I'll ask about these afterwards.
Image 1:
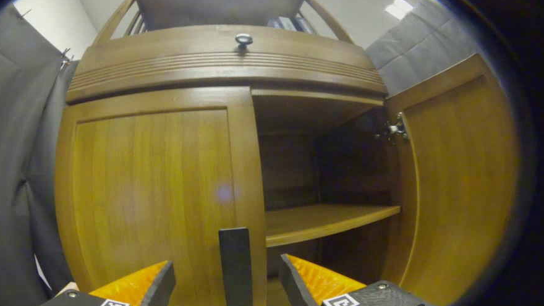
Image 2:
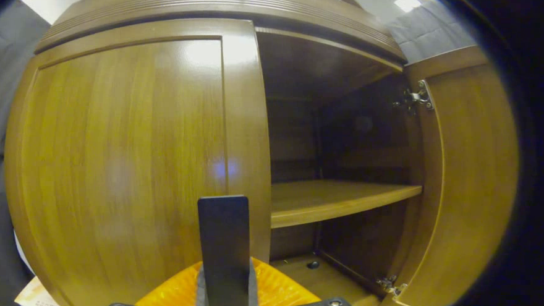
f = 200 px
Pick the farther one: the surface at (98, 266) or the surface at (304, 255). The surface at (304, 255)
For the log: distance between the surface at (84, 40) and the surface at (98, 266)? Approx. 11.0 inches
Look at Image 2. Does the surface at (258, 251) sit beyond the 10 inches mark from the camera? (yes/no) No
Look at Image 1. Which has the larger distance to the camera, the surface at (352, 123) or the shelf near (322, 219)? The surface at (352, 123)
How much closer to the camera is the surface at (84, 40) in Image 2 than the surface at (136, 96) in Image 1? 4.2 inches
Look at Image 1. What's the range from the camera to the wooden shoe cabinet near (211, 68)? Approx. 10.0 inches
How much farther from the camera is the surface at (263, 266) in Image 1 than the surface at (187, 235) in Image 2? 3.4 inches
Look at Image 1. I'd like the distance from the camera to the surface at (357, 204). Approx. 16.8 inches
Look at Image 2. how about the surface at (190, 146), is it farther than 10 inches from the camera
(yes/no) No
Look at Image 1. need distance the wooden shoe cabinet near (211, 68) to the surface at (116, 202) Approx. 9.7 inches
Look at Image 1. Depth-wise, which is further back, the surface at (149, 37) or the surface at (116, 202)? The surface at (149, 37)
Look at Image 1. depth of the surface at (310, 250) Approx. 23.9 inches
